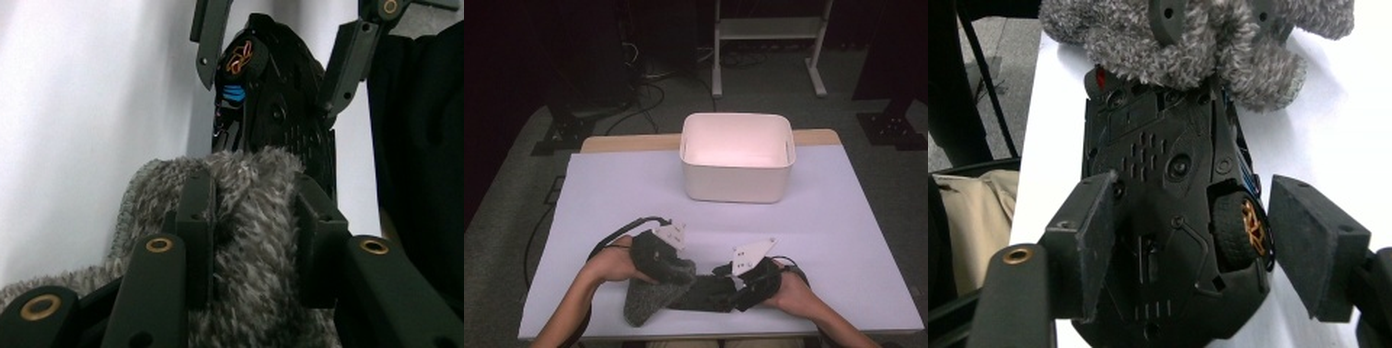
### Straight-line distance, the spot at 434,91 to the car at pixel 274,102?
9.1in

### Straight-line distance, the spot at 344,118 to the spot at 460,196?
4.9in

### Straight-line distance, the spot at 155,106 to the spot at 415,244?
9.2in

